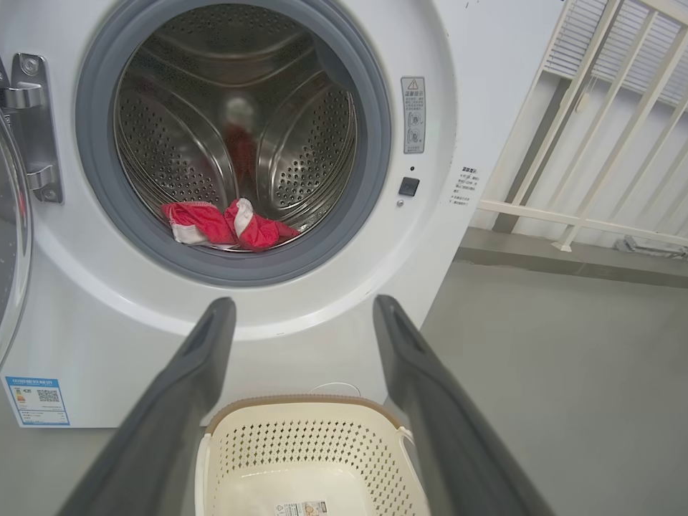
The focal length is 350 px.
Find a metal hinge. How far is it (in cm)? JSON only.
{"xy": [32, 129], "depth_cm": 31.9}
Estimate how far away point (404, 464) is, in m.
0.475
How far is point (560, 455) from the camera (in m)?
0.668
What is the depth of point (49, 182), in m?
0.352
